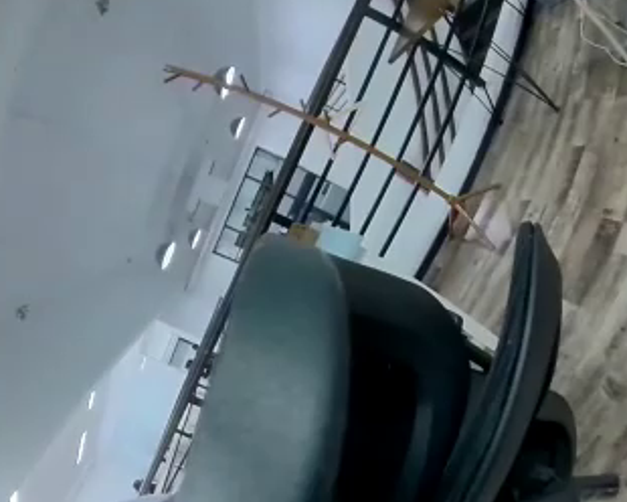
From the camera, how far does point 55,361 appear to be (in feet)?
9.44

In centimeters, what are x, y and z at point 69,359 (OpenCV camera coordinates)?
(-331.4, 134.2, 309.4)

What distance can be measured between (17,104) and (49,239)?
6.081ft

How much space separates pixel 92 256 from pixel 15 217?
183.1 centimetres

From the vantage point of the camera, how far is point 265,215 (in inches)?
71.42

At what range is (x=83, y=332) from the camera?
3690 millimetres

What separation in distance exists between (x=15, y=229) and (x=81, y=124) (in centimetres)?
166.4

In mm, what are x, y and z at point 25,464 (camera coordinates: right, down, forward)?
(-2706, 1946, 1534)

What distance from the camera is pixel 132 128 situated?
445.5 cm

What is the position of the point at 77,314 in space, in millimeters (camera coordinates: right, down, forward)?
(-3725, 833, 3843)

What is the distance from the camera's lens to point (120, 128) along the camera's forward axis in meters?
4.14

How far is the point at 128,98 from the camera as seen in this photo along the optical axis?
13.526 ft

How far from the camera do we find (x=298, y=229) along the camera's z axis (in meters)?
1.51

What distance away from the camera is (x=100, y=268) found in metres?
4.53

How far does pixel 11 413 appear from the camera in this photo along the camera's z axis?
1829 millimetres
